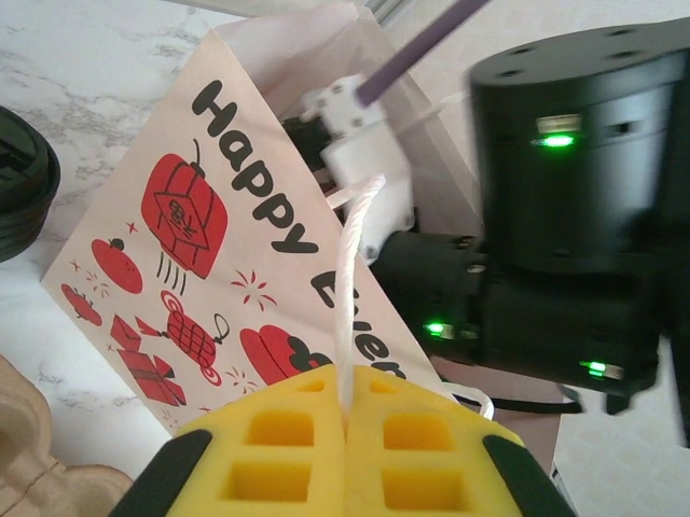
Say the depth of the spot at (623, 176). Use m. That's 0.109 m.
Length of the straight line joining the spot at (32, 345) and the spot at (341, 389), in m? Looks like 0.303 m.
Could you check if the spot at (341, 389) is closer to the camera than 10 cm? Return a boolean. True
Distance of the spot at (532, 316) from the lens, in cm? I'd say 14.4 cm.
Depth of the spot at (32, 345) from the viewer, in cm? Roughly 28.9 cm.
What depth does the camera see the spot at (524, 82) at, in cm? It's roughly 10.5 cm from the lens.
